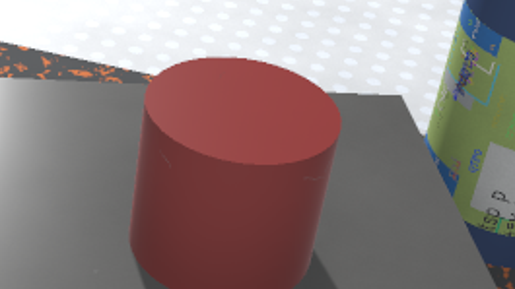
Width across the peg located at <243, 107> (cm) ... 5
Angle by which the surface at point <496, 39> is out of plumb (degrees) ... 1
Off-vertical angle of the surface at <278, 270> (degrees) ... 0
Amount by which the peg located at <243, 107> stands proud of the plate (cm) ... 5
